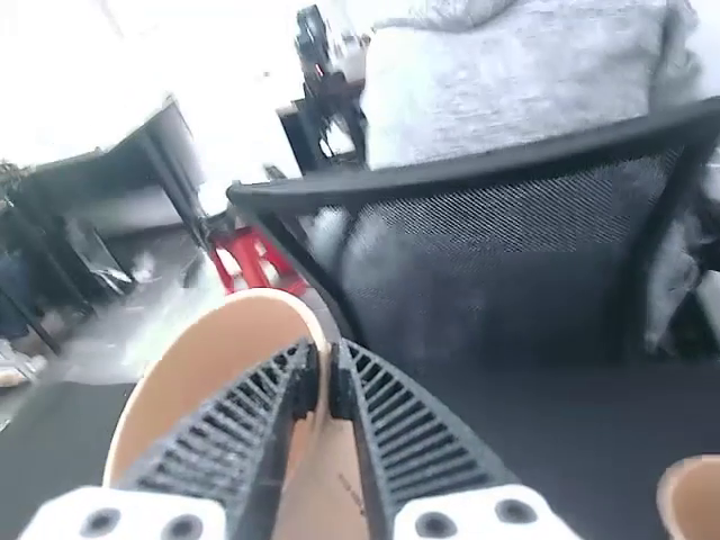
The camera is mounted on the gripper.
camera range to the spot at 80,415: 0.638 m
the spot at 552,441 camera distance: 0.407 m
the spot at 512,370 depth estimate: 0.469 m
